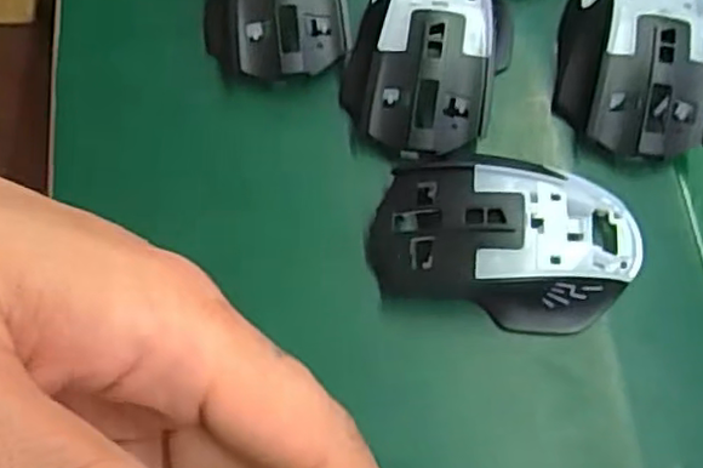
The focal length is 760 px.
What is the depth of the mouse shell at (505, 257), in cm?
33.4
